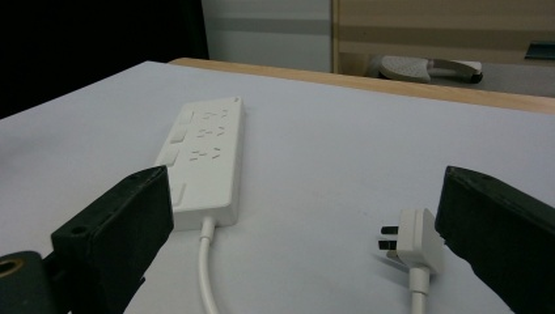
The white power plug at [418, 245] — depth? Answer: 6.8in
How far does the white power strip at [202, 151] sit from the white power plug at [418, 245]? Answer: 8.6in
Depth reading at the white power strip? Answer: 11.8in
